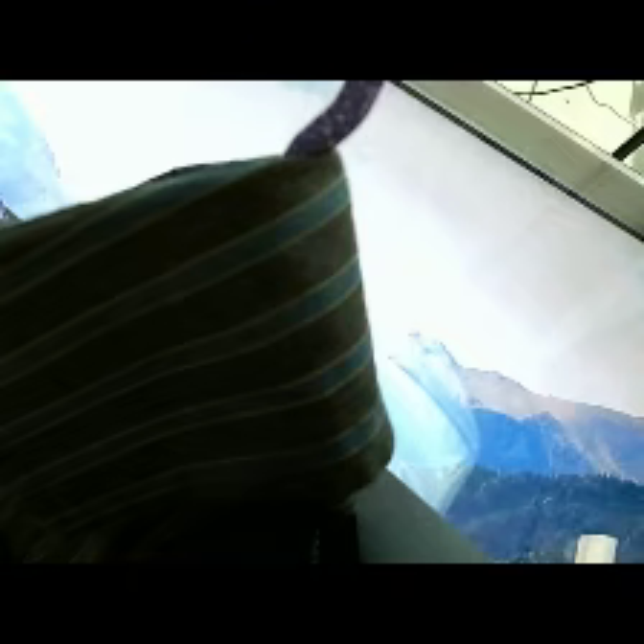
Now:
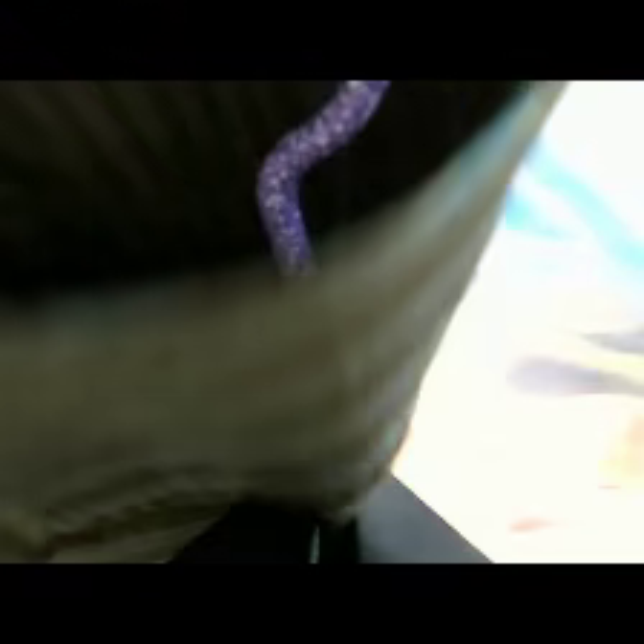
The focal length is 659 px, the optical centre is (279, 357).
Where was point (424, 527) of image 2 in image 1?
on the gripper
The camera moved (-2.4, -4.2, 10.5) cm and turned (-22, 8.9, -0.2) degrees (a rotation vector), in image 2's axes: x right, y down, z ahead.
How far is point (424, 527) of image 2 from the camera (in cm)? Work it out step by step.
In image 1: it moves with the camera, so can't triangulate
Depth ≈ 11.5 cm
